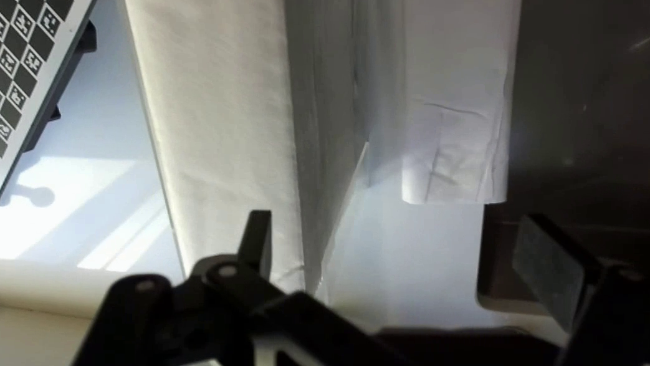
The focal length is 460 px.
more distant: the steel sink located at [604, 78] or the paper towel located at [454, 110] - The steel sink.
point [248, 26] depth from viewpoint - 209 millimetres.
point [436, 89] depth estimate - 376 millimetres.
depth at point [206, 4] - 208 millimetres.
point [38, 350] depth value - 598 millimetres.
